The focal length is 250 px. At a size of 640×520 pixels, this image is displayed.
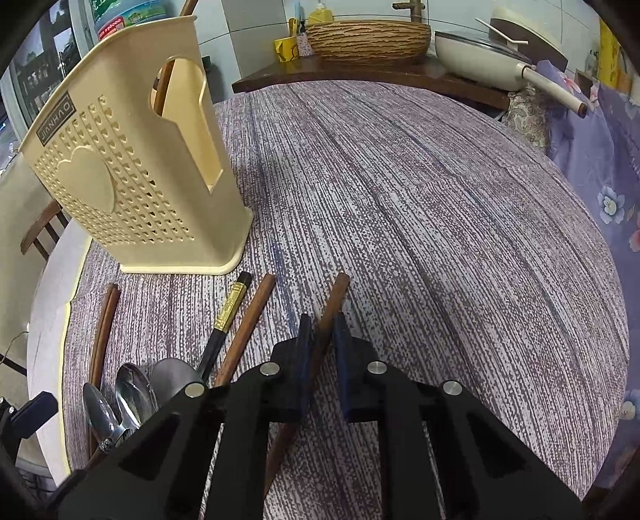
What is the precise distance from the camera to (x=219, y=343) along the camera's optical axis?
0.125 meters

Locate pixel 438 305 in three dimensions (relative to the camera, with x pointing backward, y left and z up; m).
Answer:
(-0.126, -0.066, -0.027)

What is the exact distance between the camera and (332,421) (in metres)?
0.098

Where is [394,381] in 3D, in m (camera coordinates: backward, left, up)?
(-0.071, -0.024, -0.040)

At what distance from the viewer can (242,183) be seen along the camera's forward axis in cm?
21.3

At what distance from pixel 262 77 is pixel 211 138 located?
25.03 inches

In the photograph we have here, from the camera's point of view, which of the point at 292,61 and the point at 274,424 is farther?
the point at 292,61

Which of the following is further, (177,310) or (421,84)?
(421,84)

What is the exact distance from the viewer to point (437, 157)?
206 mm

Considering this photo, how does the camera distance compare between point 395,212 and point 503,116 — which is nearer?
point 395,212

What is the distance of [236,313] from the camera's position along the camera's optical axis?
0.138 meters

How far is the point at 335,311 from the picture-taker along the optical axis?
0.130 metres

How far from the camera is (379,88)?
0.350 m

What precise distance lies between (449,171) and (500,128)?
0.191m

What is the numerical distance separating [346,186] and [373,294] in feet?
0.320

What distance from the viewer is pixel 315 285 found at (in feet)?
0.470

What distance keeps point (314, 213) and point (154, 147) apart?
0.391ft

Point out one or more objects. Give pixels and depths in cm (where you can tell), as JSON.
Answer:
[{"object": "gold band", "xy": [227, 315]}, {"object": "cream pan", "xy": [480, 60]}, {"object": "lone brown chopstick", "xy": [334, 296], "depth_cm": 13.5}, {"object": "woven basket", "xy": [368, 36]}, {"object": "round table", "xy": [440, 199], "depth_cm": 17.3}]
